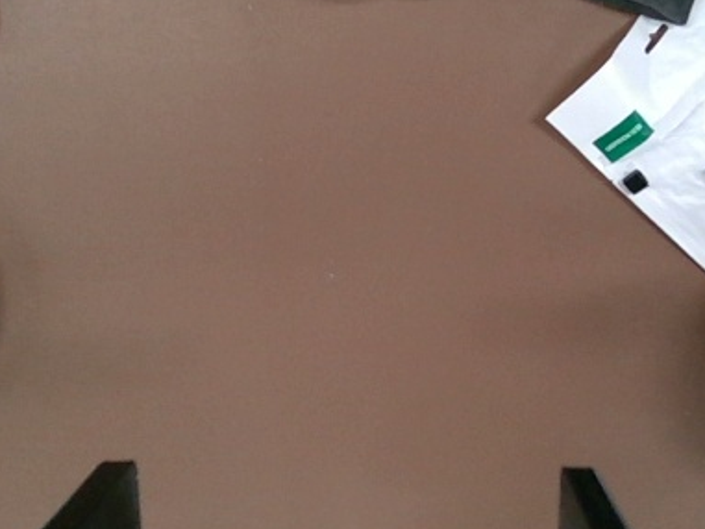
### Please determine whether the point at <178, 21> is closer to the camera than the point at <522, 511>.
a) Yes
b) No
a) Yes

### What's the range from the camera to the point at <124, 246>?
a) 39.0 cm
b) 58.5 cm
b) 58.5 cm

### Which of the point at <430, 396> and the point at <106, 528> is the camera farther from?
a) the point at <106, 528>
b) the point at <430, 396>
b) the point at <430, 396>

